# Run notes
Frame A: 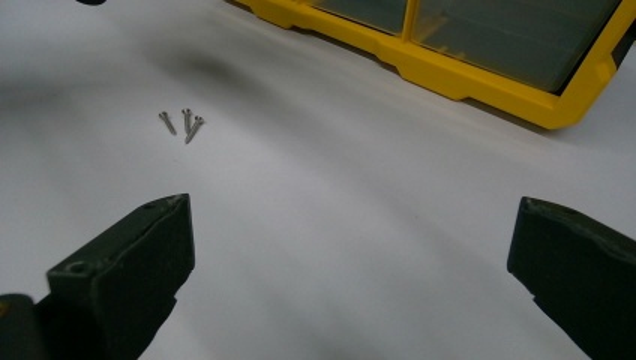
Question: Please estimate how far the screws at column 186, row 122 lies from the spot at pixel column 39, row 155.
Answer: The distance is about 10.8 cm.

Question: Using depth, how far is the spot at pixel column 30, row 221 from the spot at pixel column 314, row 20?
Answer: Roughly 27.3 cm.

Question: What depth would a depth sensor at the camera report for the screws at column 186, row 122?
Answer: Maybe 25.2 cm.

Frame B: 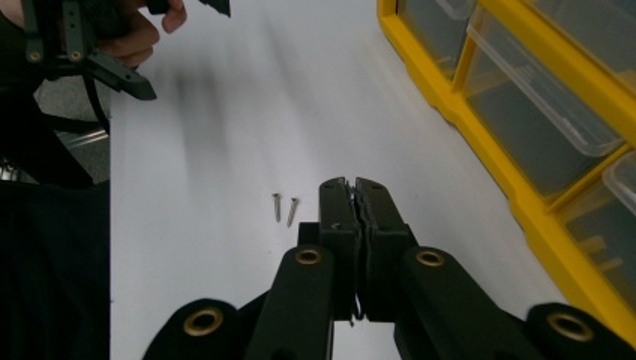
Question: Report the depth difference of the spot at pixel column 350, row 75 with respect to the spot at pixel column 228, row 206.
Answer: Around 5.4 cm deeper.

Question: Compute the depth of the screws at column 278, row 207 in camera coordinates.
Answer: 28.0 cm, roughly.

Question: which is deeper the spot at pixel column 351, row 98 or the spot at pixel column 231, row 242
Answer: Farther: the spot at pixel column 351, row 98

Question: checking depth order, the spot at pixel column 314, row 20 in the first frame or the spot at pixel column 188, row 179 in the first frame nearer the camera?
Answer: The spot at pixel column 188, row 179 in the first frame sits closer.

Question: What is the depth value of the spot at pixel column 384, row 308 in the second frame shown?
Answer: About 8.0 cm.

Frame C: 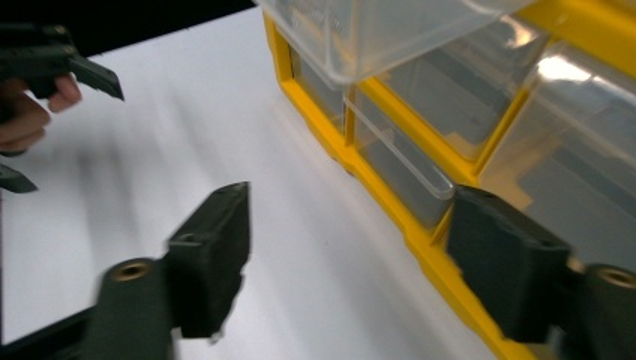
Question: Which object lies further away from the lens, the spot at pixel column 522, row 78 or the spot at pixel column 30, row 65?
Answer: Farther: the spot at pixel column 30, row 65

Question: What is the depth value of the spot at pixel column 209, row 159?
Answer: Its depth is about 35.3 cm.

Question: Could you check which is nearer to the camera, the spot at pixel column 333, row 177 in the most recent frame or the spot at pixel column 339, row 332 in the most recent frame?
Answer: The spot at pixel column 339, row 332 in the most recent frame is in front.

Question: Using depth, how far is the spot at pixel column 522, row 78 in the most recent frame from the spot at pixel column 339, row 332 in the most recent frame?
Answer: Estimated: 20.9 cm.

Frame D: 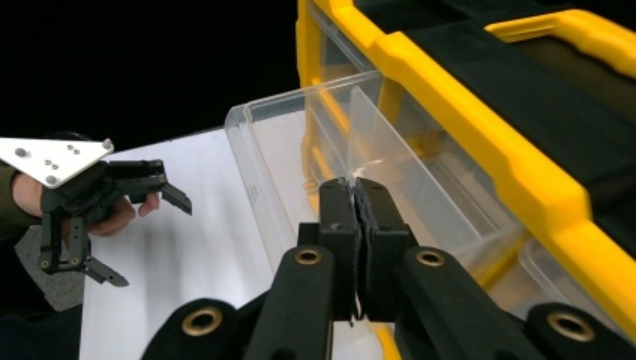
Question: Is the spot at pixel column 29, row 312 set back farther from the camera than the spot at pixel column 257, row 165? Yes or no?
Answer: Yes.

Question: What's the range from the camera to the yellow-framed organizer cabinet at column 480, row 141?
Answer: It's 13.6 cm away.

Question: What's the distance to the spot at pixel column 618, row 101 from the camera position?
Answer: Its depth is about 17.3 cm.

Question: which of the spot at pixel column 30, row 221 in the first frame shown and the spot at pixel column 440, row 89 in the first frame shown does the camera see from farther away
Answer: The spot at pixel column 440, row 89 in the first frame shown, by depth.

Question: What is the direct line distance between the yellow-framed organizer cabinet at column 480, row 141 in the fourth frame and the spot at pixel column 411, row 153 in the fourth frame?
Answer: Close to 3.0 cm.

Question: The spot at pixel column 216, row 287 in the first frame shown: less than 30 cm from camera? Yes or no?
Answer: Yes.

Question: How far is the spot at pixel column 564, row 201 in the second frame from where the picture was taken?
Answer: Estimated at 20.2 cm.

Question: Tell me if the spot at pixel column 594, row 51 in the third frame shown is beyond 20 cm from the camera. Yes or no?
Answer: No.

